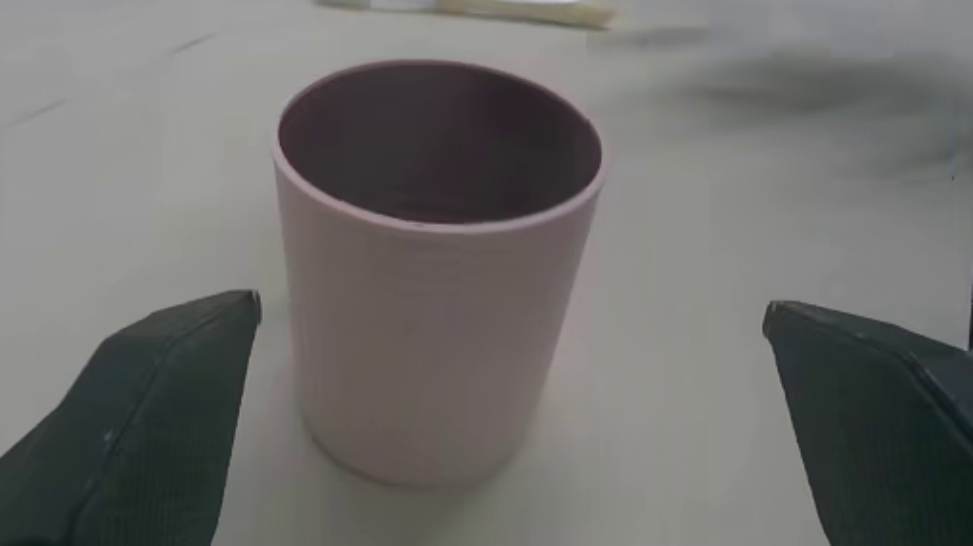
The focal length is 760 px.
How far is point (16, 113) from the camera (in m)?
0.336
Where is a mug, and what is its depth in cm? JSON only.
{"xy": [437, 261], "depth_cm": 15.7}
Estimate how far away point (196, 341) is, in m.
0.080
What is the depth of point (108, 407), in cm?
6.6
